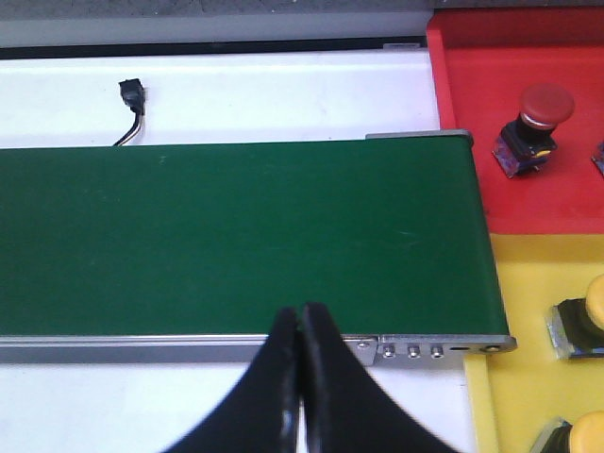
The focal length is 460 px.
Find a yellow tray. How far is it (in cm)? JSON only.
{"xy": [523, 387], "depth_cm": 32.0}
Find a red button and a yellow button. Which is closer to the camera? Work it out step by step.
Red button: pixel (545, 103), depth ~ 34.4 cm
Yellow button: pixel (595, 299), depth ~ 27.3 cm
Depths: 27.3 < 34.4
Closer: yellow button
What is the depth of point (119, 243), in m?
0.321
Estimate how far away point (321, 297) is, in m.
0.293
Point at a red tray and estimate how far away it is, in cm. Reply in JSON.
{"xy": [489, 54], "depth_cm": 47.4}
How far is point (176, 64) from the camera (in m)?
0.503
